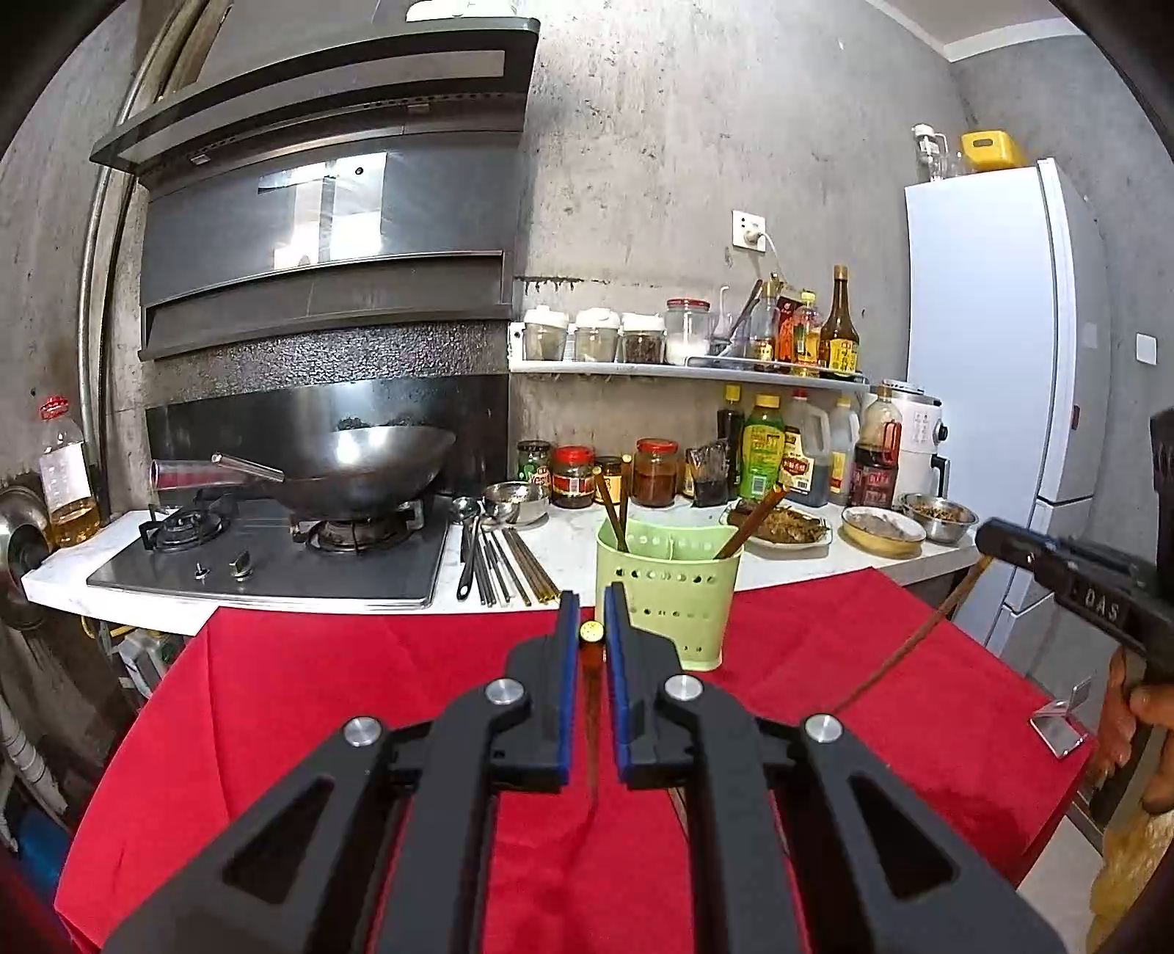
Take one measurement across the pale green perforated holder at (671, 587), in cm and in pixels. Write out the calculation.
Actual size: about 13.5 cm
Opposite edges: (594, 582), (731, 600)
Size in pixels = sqrt((731 - 594)^2 + (600 - 582)^2) = 138 px
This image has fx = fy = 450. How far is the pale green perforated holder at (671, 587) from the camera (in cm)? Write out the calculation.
Depth = focal length * actual size / size in pixels = 450 * 13.5 / 138 = 44.0 cm
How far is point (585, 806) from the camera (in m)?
0.278
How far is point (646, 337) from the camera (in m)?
0.801
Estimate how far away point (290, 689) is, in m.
0.352
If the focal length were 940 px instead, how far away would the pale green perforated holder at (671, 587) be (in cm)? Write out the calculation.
Depth = focal length * actual size / size in pixels = 940 * 13.5 / 138 = 92.0 cm
